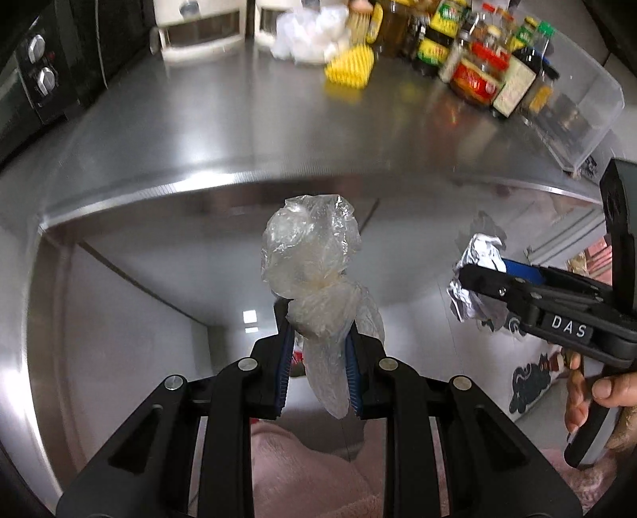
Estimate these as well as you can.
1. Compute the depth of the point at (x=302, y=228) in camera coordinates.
Around 0.10 meters
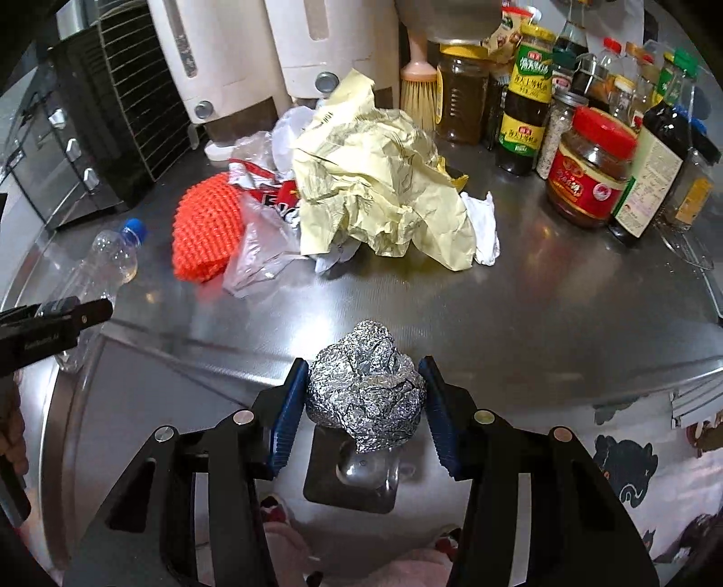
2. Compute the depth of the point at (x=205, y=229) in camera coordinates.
Around 0.21 meters
